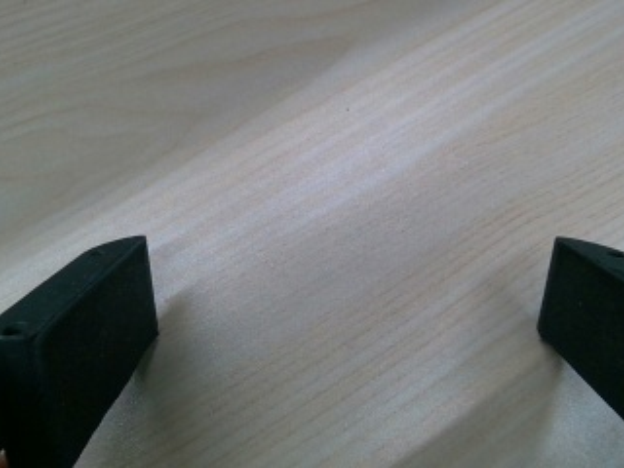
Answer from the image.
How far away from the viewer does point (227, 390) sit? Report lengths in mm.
about 116 mm
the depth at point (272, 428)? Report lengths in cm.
about 11.1 cm
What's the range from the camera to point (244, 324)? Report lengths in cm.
about 12.4 cm
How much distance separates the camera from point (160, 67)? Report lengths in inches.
about 6.8 in
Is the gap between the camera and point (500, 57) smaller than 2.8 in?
no
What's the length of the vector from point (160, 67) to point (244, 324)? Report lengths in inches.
about 4.5 in
